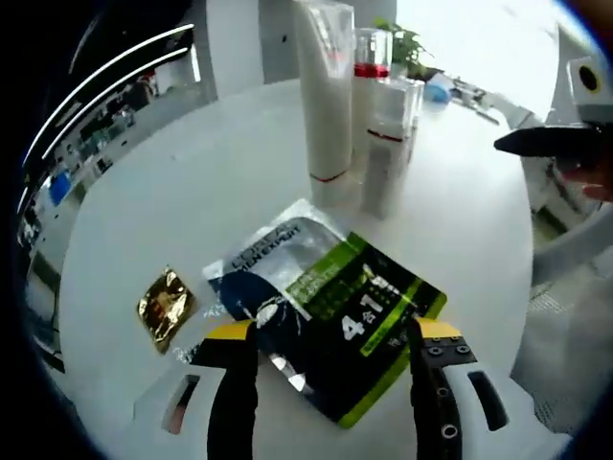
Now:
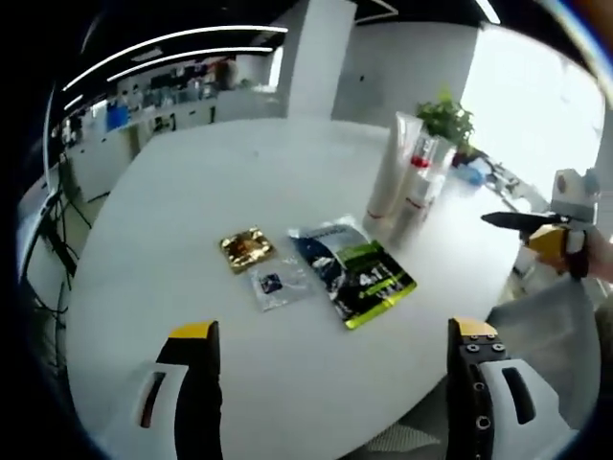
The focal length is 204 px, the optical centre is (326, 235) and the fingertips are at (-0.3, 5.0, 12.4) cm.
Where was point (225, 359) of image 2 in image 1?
out of view
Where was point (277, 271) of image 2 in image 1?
[202, 336]
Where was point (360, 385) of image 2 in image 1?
out of view
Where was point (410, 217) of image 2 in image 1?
[387, 160]
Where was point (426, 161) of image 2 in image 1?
[383, 67]
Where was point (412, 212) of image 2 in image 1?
[388, 151]
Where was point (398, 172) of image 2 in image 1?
[338, 92]
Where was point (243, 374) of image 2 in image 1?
out of view
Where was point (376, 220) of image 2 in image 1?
[332, 184]
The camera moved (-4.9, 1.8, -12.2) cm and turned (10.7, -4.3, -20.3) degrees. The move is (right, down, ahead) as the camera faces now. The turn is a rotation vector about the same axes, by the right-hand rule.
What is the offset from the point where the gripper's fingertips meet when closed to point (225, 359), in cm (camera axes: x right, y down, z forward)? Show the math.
In image 1: out of view, so can't triangulate
Depth by eye ≈ 14.5 cm
Right of the camera ≈ -9.3 cm
Down from the camera ≈ 11.4 cm
From the fingertips = (right, down, depth) - fingertips = (-9.3, 11.4, 14.5) - (-0.3, 5.0, 12.4) = (-9.0, 6.4, 2.1) cm
Would closing now pinch that exact spot? no
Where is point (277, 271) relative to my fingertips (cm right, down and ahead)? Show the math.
In image 1: (202, 336)
Lens distortion: too large to triangulate
Depth by eye ≈ 23.6 cm
Right of the camera ≈ -5.9 cm
Down from the camera ≈ 4.3 cm
From the fingertips = (right, down, depth) - fingertips = (-5.9, 4.3, 23.6) - (-0.3, 5.0, 12.4) = (-5.6, -0.7, 11.2) cm
Would closing now pinch that exact spot? no
